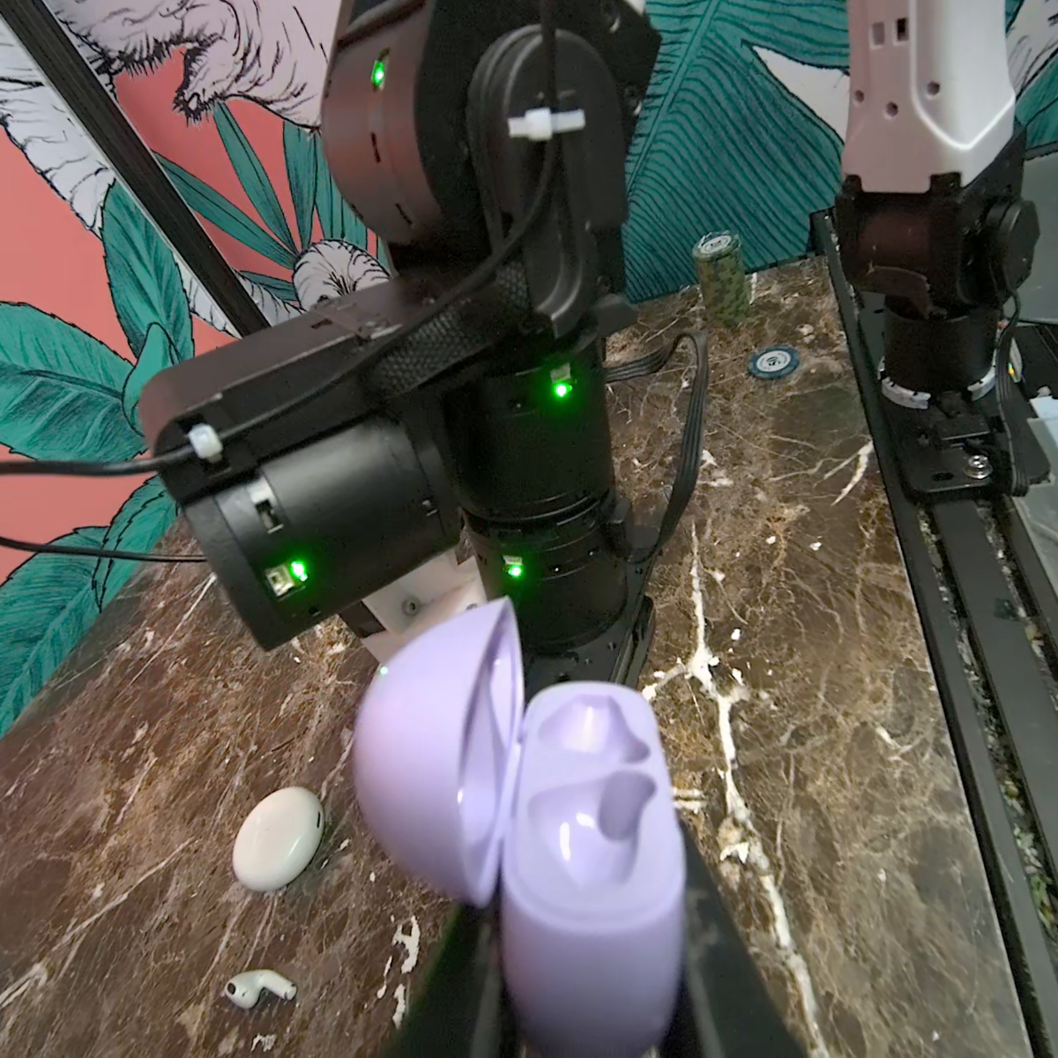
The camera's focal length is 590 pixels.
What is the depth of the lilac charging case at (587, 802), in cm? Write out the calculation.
Physical size ≈ 2.8 cm
Edges: (458, 899), (661, 747)
Size in pixels = √((661 - 458)² + (899 - 747)²) = 254 px
Depth = focal length · physical size / size in pixels = 590 · 2.8 / 254 = 6.5 cm
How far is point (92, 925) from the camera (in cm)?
35.1
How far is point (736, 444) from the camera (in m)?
0.440
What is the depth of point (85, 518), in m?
0.623
